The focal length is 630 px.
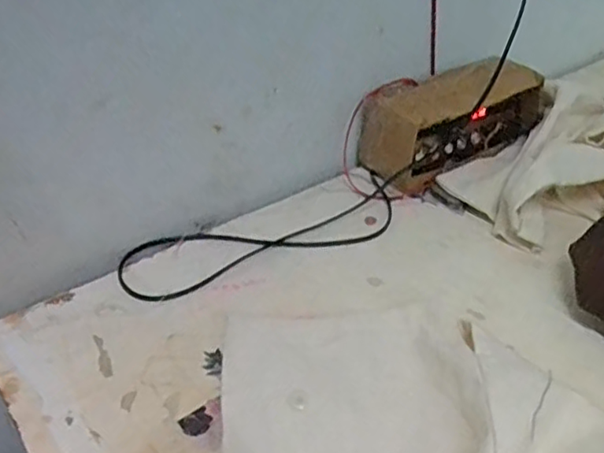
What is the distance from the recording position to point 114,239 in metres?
0.528

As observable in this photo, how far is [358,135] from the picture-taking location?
626 millimetres

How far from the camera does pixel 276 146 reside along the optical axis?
1.869ft

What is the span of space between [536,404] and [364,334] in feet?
0.433

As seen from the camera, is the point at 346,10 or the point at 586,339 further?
the point at 346,10

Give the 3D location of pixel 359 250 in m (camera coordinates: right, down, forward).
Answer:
(0.049, 0.020, 0.540)

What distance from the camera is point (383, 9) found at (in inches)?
22.70

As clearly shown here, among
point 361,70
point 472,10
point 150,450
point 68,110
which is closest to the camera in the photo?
point 150,450

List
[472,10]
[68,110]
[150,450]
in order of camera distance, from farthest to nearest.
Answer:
[472,10] → [68,110] → [150,450]

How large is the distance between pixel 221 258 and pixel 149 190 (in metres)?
0.084

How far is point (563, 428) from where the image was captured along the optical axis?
0.377 meters

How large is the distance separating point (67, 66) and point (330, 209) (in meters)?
0.255

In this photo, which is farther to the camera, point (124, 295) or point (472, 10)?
point (472, 10)

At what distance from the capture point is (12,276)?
1.582 feet

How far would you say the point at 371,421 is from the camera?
0.396 meters

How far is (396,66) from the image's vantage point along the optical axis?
62.1 centimetres

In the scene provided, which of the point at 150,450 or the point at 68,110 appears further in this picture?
the point at 68,110

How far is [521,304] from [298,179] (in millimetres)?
231

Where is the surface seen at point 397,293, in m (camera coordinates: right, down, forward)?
(0.074, 0.052, 0.494)

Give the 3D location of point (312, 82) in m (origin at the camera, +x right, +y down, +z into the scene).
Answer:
(0.009, -0.127, 0.557)

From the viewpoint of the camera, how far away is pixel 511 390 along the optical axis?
0.375 metres

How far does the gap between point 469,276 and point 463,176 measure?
0.127 m

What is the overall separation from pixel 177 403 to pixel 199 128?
227 millimetres
